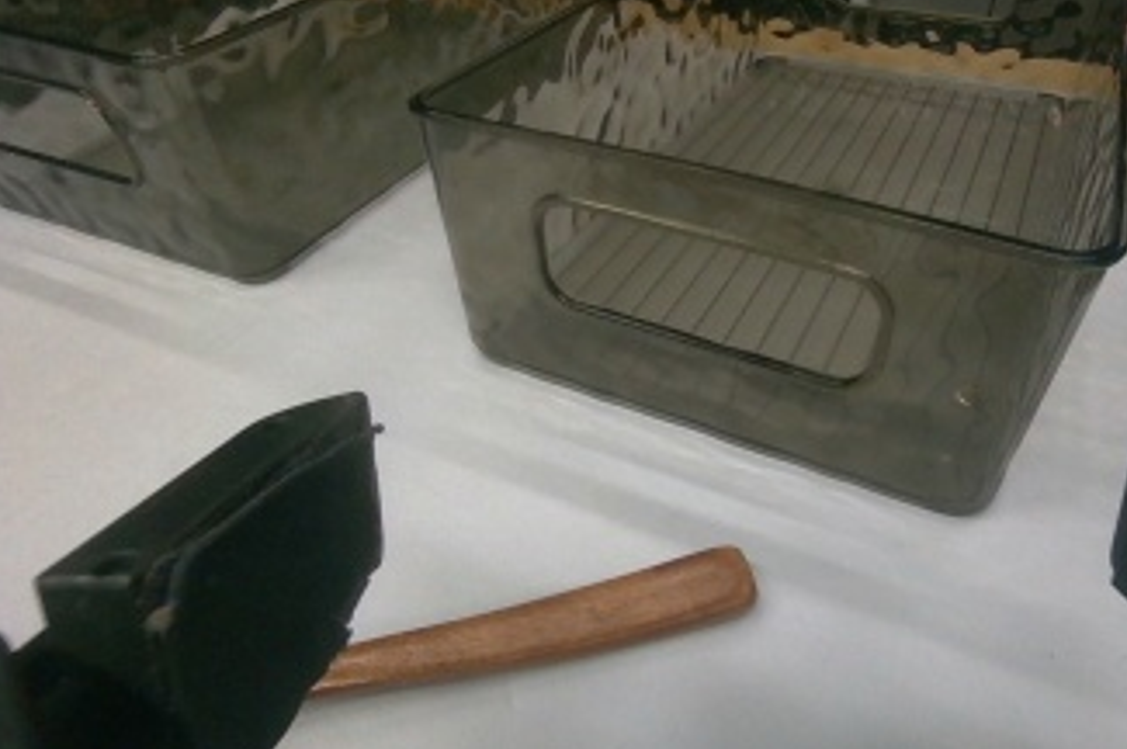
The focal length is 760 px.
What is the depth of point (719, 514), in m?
0.184
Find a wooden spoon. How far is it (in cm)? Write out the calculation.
Location: (539, 625)
Endpoints: (526, 604), (541, 664)
Size in the image = sqrt((541 - 526)**2 + (664 - 604)**2) = 62 px
Actual size ~ 1.3 cm
Distance = focal length * actual size / size in the image = 760 * 1.3 / 62 = 15.9 cm
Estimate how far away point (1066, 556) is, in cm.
17.3
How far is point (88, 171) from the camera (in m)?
0.250
